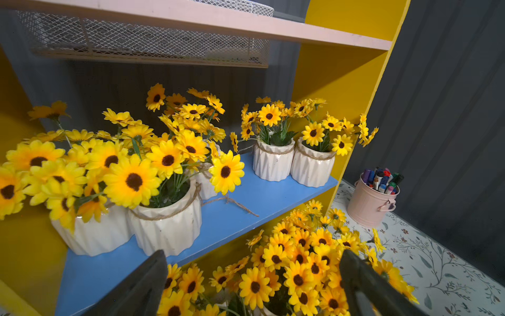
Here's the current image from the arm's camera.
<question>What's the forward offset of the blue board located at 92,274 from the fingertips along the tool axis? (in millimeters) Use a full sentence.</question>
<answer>In the pointing direction, the distance still to close between the jaws and the blue board located at 92,274 is 70 mm.</answer>
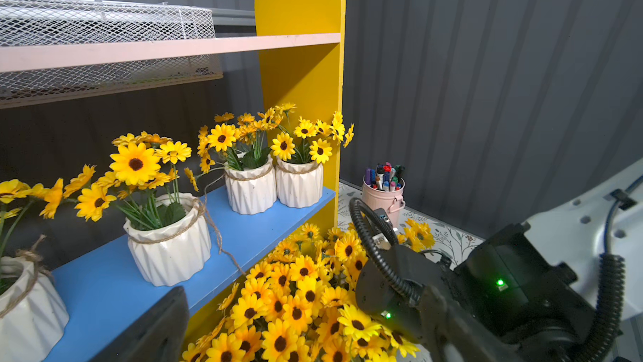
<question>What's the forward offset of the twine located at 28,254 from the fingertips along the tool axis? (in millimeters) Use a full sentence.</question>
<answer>In the pointing direction, the distance still to close between the jaws and the twine located at 28,254 is 110 mm.</answer>
